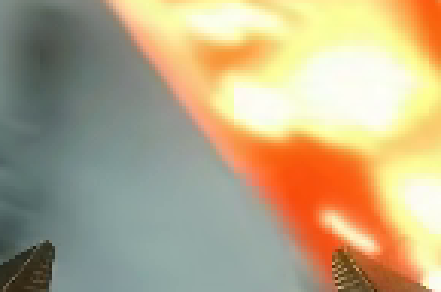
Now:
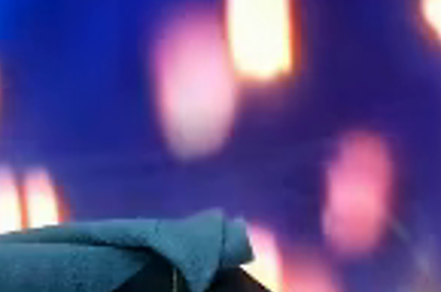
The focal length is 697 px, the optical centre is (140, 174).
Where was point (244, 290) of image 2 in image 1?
on the gripper
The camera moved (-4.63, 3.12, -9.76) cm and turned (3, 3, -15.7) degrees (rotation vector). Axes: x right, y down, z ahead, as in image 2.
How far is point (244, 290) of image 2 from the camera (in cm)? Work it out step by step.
Match in image 1: it moves with the camera, so can't triangulate
Estimated depth ≈ 14.4 cm
